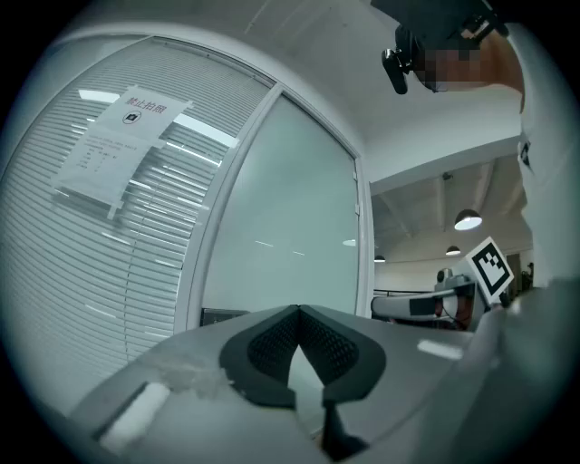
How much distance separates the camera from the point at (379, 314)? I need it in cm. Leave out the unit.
14.6
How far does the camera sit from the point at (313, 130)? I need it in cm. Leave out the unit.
82.3
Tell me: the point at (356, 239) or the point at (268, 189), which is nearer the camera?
point at (268, 189)
